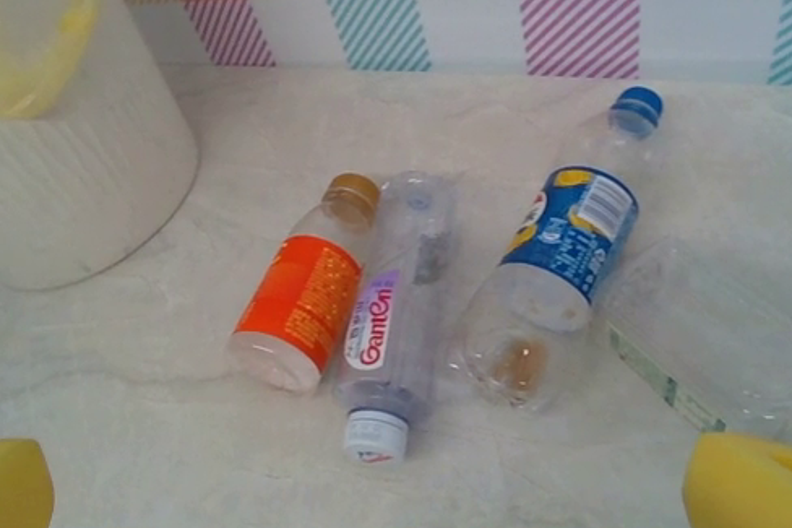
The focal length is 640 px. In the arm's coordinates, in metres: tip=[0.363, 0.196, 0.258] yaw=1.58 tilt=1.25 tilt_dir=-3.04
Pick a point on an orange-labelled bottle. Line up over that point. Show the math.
Orange-labelled bottle: at (304, 304)
Going straight down, the gripper lands: below the image
Error right in the image ~ -0.085 m
Error up in the image ~ 0.187 m
Image right, in the arm's axes = (cos(yaw), sin(yaw)) = (cos(1.58), sin(1.58)) = (-0.009, 1.000)
Image up, in the arm's axes = (-sin(yaw), cos(yaw)) = (-1.000, -0.009)
Move = error right * image right + error up * image up = -0.085 * (-0.009, 1.000) + 0.187 * (-1.000, -0.009) = (-0.186, -0.087) m
New position = tip + move = (0.363, 0.196) + (-0.186, -0.087) = (0.177, 0.109) m
Distance to move = sqrt((-0.186)**2 + (-0.087)**2) = 0.205 m
Already lined up (within 0.02 m)? 0.205 >= 0.02, so no
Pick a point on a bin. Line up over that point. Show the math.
Bin: at (23, 163)
Going straight down, the gripper lands: below the image
Error right in the image ~ -0.268 m
Error up in the image ~ 0.293 m
Image right, in the arm's axes = (cos(yaw), sin(yaw)) = (cos(1.58), sin(1.58)) = (-0.009, 1.000)
Image up, in the arm's axes = (-sin(yaw), cos(yaw)) = (-1.000, -0.009)
Move = error right * image right + error up * image up = -0.268 * (-0.009, 1.000) + 0.293 * (-1.000, -0.009) = (-0.291, -0.271) m
New position = tip + move = (0.363, 0.196) + (-0.291, -0.271) = (0.072, -0.075) m
Distance to move = sqrt((-0.291)**2 + (-0.271)**2) = 0.398 m
Already lined up (within 0.02 m)? 0.398 >= 0.02, so no
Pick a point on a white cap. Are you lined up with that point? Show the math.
White cap: at (377, 437)
Going straight down, the gripper lands: below the image
Error right in the image ~ -0.049 m
Error up in the image ~ 0.108 m
Image right, in the arm's axes = (cos(yaw), sin(yaw)) = (cos(1.58), sin(1.58)) = (-0.009, 1.000)
Image up, in the arm's axes = (-sin(yaw), cos(yaw)) = (-1.000, -0.009)
Move = error right * image right + error up * image up = -0.049 * (-0.009, 1.000) + 0.108 * (-1.000, -0.009) = (-0.108, -0.050) m
New position = tip + move = (0.363, 0.196) + (-0.108, -0.050) = (0.255, 0.146) m
Distance to move = sqrt((-0.108)**2 + (-0.050)**2) = 0.119 m
Lined up (within 0.02 m)? 0.119 >= 0.02, so no
